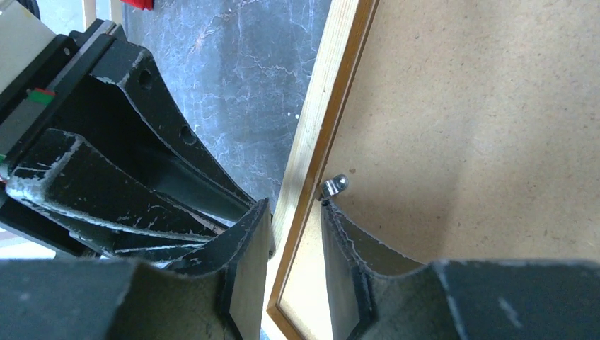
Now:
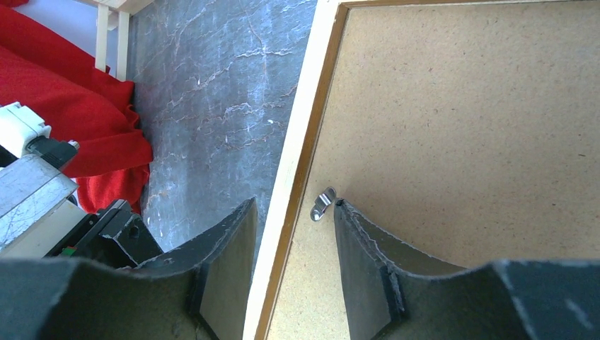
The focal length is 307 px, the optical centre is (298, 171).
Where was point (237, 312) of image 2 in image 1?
on the gripper
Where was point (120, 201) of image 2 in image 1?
moved
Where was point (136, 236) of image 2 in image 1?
moved
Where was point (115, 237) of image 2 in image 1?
moved
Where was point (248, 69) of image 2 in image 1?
out of view
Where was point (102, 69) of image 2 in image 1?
out of view
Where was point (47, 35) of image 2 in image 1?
out of view
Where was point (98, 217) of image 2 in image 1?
moved
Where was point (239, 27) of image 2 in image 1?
out of view
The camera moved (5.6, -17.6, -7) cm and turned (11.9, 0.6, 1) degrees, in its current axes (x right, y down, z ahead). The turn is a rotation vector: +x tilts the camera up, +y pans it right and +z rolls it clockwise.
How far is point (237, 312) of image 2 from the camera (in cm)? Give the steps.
Same point in image 1: it moves with the camera, so can't triangulate
Depth ≈ 9.6 cm
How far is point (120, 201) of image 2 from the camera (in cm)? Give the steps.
Same point in image 1: it moved, so can't triangulate
Depth ≈ 19.7 cm
